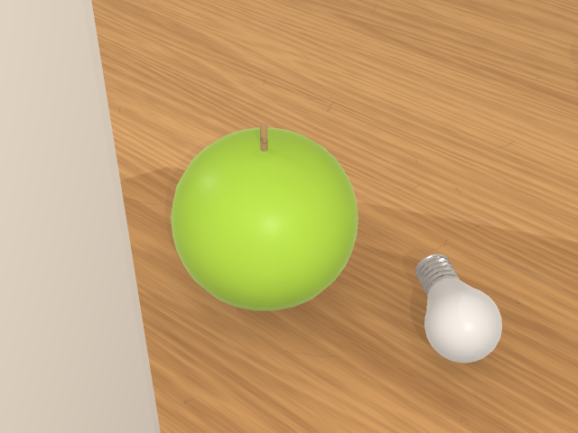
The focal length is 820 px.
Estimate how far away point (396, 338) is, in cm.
30.2
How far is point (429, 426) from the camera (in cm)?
27.3
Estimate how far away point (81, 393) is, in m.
0.168
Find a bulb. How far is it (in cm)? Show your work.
Position in the image: (457, 313)
Edges: (426, 336), (473, 288)
Apparent span = sqrt((473 - 426)**2 + (336 - 288)**2) = 67 px
Real span ~ 2.3 cm
Distance from the camera = focal length * real span / apparent span = 820 * 2.3 / 67 = 28.1 cm
